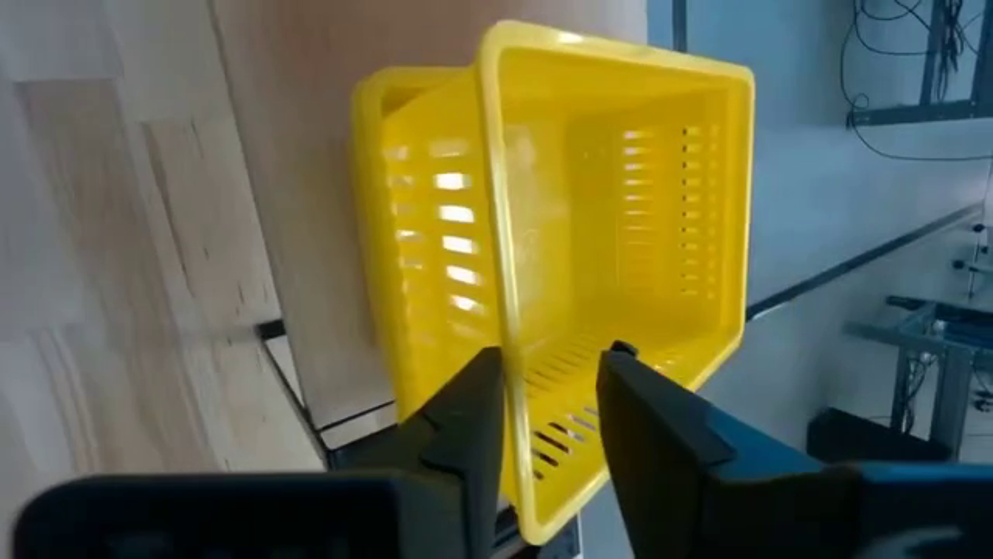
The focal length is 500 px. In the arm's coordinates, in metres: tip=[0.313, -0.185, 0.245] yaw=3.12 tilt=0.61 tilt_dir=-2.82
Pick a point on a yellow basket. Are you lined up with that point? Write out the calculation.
Yellow basket: at (553, 160)
Going straight down, the gripper lands at: (301, 253)
Error right in the image ~ 0.073 m
Error up in the image ~ 0.052 m
Image right, in the arm's axes = (cos(yaw), sin(yaw)) = (cos(3.12), sin(3.12)) = (-1.000, 0.022)
Image up, in the arm's axes = (-sin(yaw), cos(yaw)) = (-0.022, -1.000)
Move = error right * image right + error up * image up = 0.073 * (-1.000, 0.022) + 0.052 * (-0.022, -1.000) = (-0.074, -0.050) m
Goal = tip + move = (0.313, -0.185) + (-0.074, -0.050) = (0.239, -0.235) m
Length of the move = sqrt((-0.074)**2 + (-0.050)**2) = 0.089 m
Lined up (within 0.02 m)? 0.089 >= 0.02, so no
